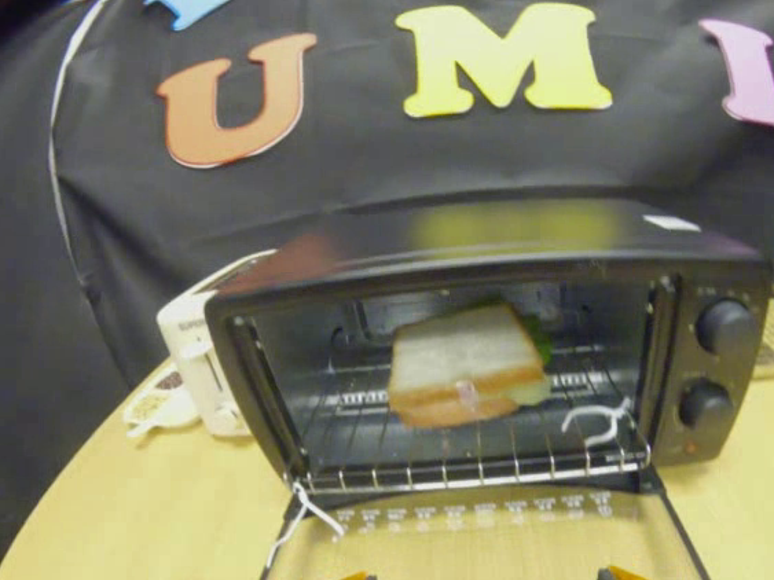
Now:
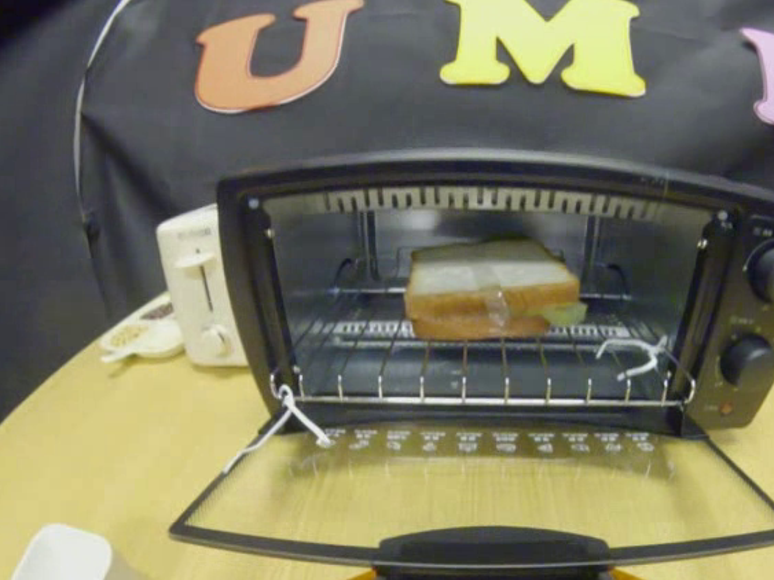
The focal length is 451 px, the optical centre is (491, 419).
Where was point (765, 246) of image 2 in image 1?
[710, 304]
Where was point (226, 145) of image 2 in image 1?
[209, 200]
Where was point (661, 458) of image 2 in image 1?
[635, 498]
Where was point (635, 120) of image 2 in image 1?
[605, 132]
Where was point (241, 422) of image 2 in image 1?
[264, 491]
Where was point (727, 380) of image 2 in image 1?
[687, 425]
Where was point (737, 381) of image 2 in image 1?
[696, 426]
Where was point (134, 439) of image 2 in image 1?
[172, 510]
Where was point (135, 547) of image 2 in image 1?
out of view
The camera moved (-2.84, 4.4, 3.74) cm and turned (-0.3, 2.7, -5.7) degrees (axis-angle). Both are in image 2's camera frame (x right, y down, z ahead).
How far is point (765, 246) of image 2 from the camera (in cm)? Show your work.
In image 1: (710, 304)
Lens distortion: too large to triangulate
Estimated depth ≈ 19.5 cm
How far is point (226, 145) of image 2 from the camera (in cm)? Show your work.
In image 1: (209, 200)
Lens distortion: too large to triangulate
Estimated depth ≈ 54.0 cm
